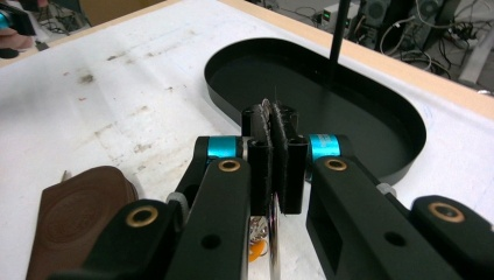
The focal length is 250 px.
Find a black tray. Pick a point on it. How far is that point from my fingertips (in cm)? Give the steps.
Where the fingertips would meet: at (266, 154), depth: about 11.2 cm
Black tray: at (262, 68), depth: about 39.9 cm
Forward = object depth - fingertip depth = 39.9 - 11.2 = 28.7 cm
Right of the fingertips: about 1.6 cm
Down from the fingertips: about -11.9 cm
Total distance = sqrt(forward^2 + right^2 + down^2) = sqrt(28.7^2 + 1.6^2 + (-11.9)^2) = 31.1 cm
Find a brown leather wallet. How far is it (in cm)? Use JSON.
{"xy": [83, 201], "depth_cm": 23.4}
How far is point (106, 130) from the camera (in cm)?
33.4
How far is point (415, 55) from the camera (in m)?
1.44
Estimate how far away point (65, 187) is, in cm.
24.7
